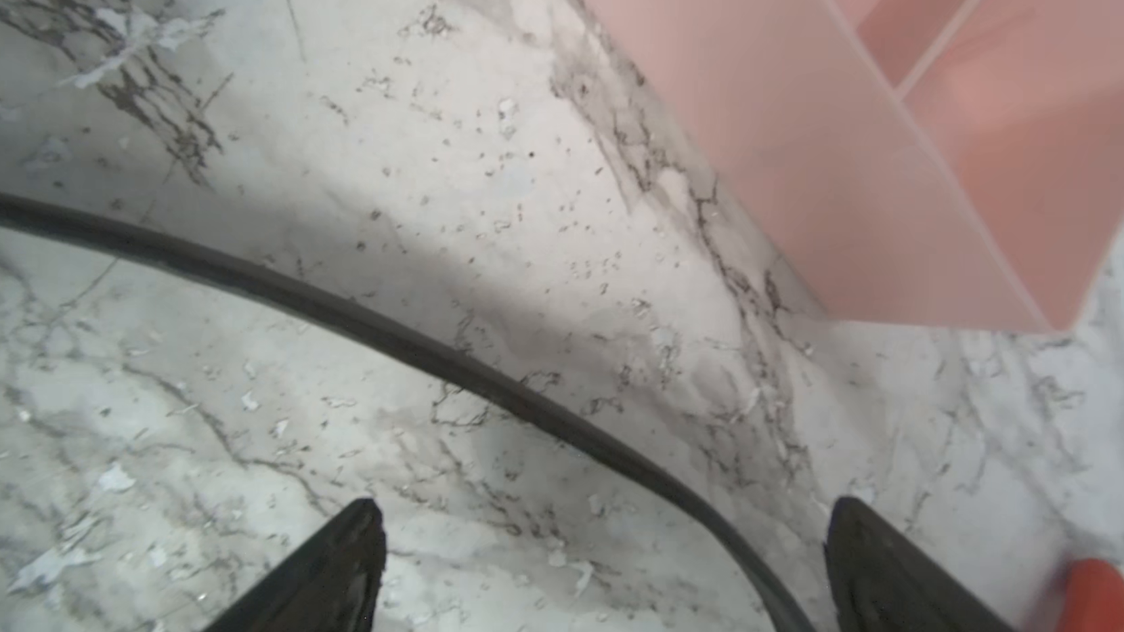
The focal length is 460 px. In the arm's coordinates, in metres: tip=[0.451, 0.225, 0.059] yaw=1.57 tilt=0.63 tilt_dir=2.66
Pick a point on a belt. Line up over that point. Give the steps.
Belt: pixel (390, 328)
Spot straight below the gripper: (545, 455)
Offset right in the image ≈ -0.046 m
Offset up in the image ≈ 0.037 m
Image right, in the arm's axes = (cos(yaw), sin(yaw)) = (cos(1.57), sin(1.57)) = (0.001, 1.000)
Image up, in the arm's axes = (-sin(yaw), cos(yaw)) = (-1.000, 0.001)
Move = offset right × image right + offset up × image up = -0.046 × (0.001, 1.000) + 0.037 × (-1.000, 0.001) = (-0.037, -0.046) m
Target = tip + move = (0.451, 0.225) + (-0.037, -0.046) = (0.414, 0.179) m
Distance to move = √((-0.037)² + (-0.046)²) = 0.059 m
Lined up before moving (within 0.02 m)? 0.059 ≥ 0.02, so no
